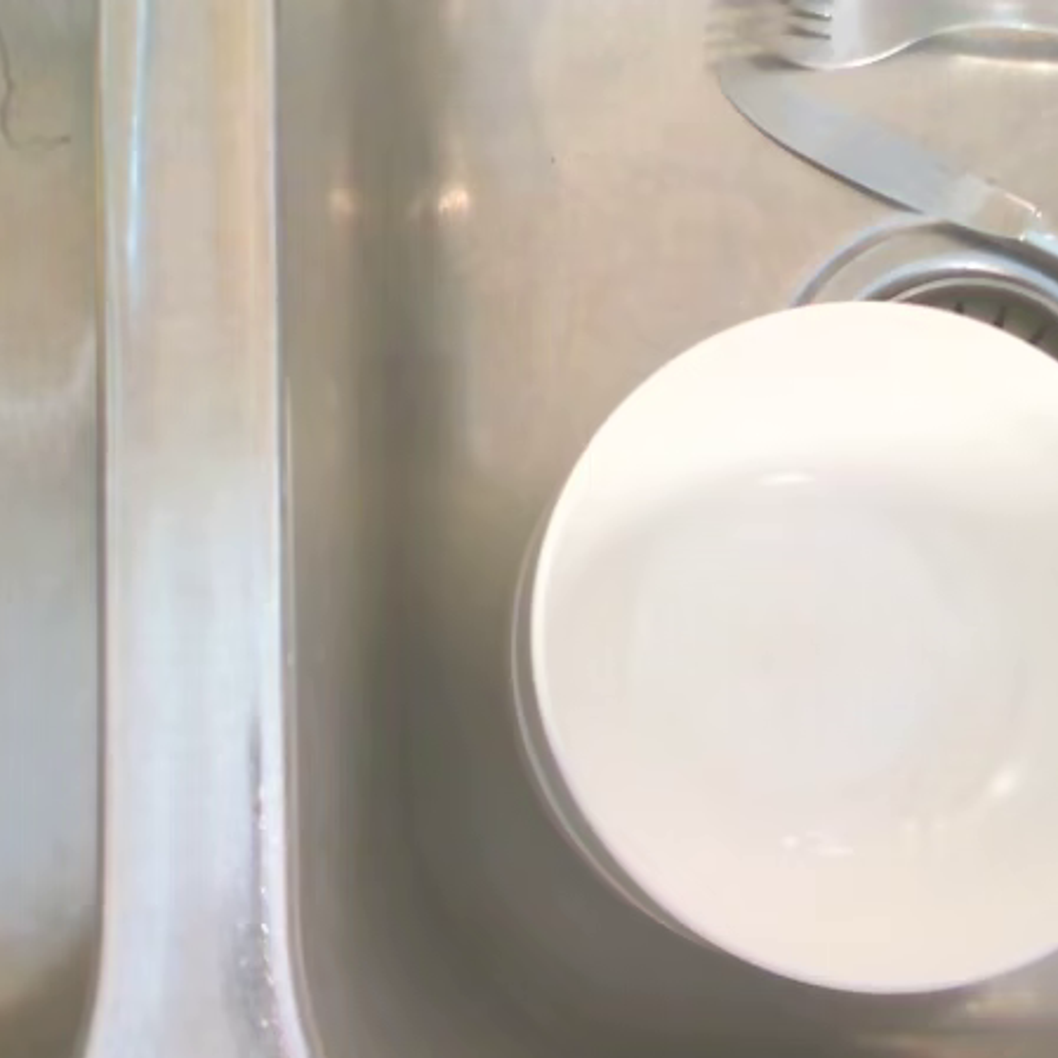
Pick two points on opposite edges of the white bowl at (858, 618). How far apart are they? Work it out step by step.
Real size ≈ 13.8 cm
Edge pixels: (860, 305), (860, 988)
Size in pixels = 988 - 305 = 683 px
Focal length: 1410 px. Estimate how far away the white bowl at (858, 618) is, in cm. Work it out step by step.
Distance = focal length × real size / size in pixels = 1410 × 13.8 / 683 = 28.5 cm
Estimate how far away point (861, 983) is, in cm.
28.5
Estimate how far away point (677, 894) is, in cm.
29.4
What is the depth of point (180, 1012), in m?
0.206
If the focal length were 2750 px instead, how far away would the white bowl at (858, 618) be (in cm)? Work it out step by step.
Distance = focal length × real size / size in pixels = 2750 × 13.8 / 683 = 55.6 cm
